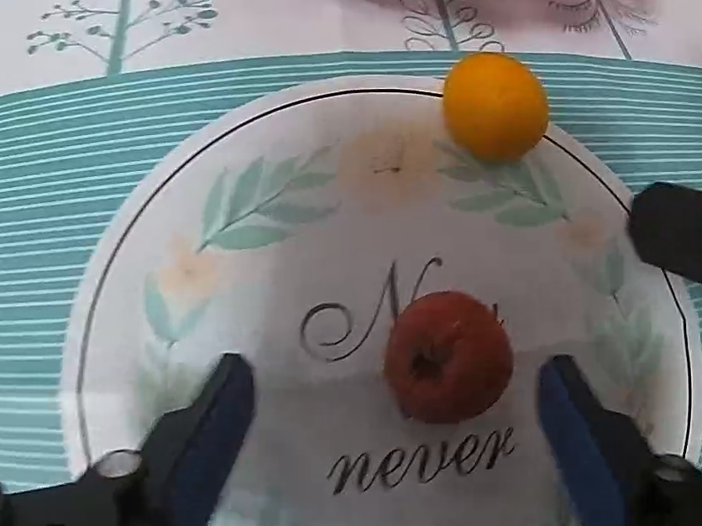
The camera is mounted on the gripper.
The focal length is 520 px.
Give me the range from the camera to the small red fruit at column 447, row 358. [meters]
0.118 m
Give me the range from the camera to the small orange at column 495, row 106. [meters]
0.147 m
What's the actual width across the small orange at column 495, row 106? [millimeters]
33 mm
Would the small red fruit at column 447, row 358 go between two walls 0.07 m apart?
yes
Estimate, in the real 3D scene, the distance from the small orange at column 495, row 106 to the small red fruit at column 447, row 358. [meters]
0.075 m
